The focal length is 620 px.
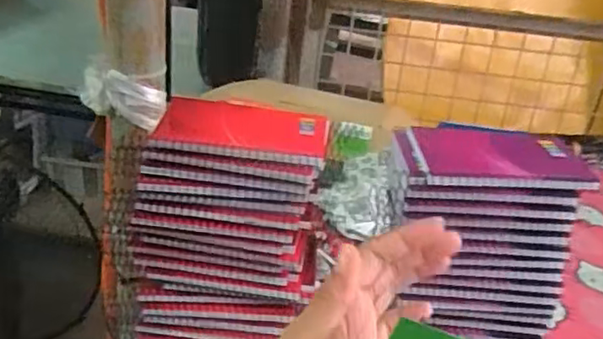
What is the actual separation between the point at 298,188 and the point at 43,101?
4.638ft

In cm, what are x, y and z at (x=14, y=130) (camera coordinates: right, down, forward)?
(-96.1, -13.1, 204.6)

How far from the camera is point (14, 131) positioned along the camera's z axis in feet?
6.72

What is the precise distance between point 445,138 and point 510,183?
0.07m

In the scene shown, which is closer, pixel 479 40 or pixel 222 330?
pixel 222 330

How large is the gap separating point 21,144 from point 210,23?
0.89 metres

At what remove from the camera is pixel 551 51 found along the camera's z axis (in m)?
1.19

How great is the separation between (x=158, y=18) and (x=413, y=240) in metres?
0.37

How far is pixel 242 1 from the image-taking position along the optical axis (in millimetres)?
1531

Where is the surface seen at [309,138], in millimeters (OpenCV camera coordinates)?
(6, -24, 485)

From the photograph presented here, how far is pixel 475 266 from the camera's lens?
1.603 feet

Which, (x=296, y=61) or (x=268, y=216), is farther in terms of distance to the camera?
(x=296, y=61)

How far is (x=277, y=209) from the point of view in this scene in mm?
474

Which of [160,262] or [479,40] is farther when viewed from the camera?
[479,40]

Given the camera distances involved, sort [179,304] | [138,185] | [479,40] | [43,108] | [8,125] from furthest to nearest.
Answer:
[8,125] > [43,108] > [479,40] > [179,304] > [138,185]

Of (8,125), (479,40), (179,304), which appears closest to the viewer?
(179,304)

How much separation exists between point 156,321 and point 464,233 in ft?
0.89

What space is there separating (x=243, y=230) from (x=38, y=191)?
1.80 meters

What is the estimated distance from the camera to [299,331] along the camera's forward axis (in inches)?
11.86

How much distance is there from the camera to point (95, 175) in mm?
2056

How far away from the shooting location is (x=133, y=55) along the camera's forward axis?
2.003 feet

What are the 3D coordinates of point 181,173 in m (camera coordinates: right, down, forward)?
(-0.091, 0.003, 0.467)

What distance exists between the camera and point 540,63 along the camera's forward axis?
1.21 m
